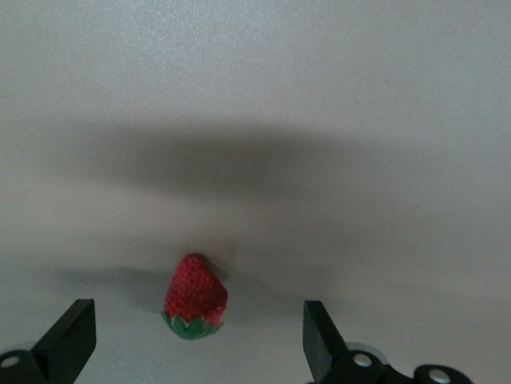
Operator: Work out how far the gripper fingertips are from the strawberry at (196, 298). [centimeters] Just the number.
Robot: 0.5
